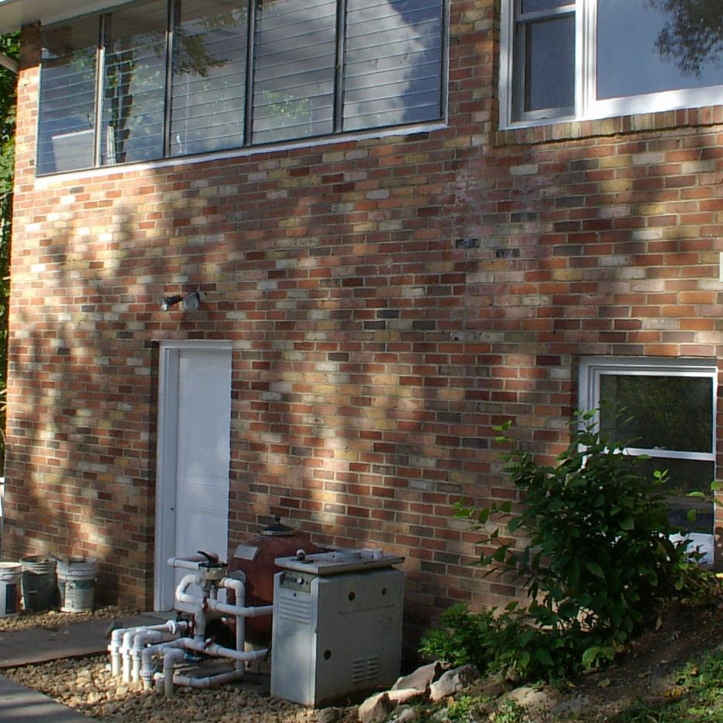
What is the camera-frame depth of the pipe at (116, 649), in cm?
800.4
